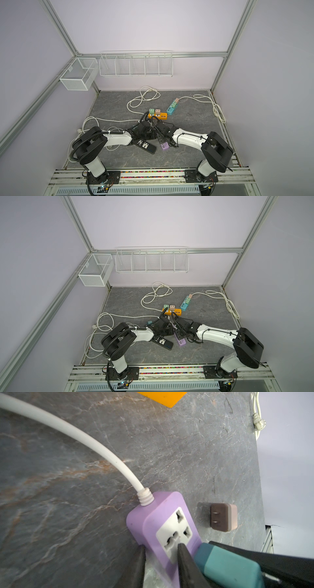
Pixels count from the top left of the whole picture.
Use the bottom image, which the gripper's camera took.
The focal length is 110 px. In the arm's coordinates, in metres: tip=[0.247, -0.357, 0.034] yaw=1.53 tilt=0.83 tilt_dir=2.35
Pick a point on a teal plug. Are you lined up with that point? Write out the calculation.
Teal plug: at (226, 566)
Spot straight below the gripper: (158, 552)
Offset right in the picture ≈ 0.038 m
Offset up in the picture ≈ -0.008 m
Picture right, in the arm's axes = (cos(yaw), sin(yaw)) = (cos(1.53), sin(1.53)) = (0.041, 0.999)
Picture up, in the arm's axes = (-sin(yaw), cos(yaw)) = (-0.999, 0.041)
Move = offset right × picture right + offset up × picture up = 0.038 × (0.041, 0.999) + (-0.008) × (-0.999, 0.041) = (0.010, 0.038) m
Goal = tip + move = (0.247, -0.357) + (0.010, 0.038) = (0.257, -0.319) m
Distance to move = √(0.010² + 0.038²) = 0.039 m
Lined up (within 0.02 m)? 0.039 ≥ 0.02, so no
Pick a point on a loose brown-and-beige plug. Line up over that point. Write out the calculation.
Loose brown-and-beige plug: at (223, 517)
Spot straight below the gripper: (158, 552)
Offset right in the picture ≈ 0.126 m
Offset up in the picture ≈ 0.016 m
Picture right, in the arm's axes = (cos(yaw), sin(yaw)) = (cos(1.53), sin(1.53)) = (0.041, 0.999)
Picture up, in the arm's axes = (-sin(yaw), cos(yaw)) = (-0.999, 0.041)
Move = offset right × picture right + offset up × picture up = 0.126 × (0.041, 0.999) + 0.016 × (-0.999, 0.041) = (-0.011, 0.127) m
Goal = tip + move = (0.247, -0.357) + (-0.011, 0.127) = (0.236, -0.230) m
Distance to move = √((-0.011)² + 0.127²) = 0.127 m
Lined up to begin with (within 0.02 m)? 0.127 ≥ 0.02, so no
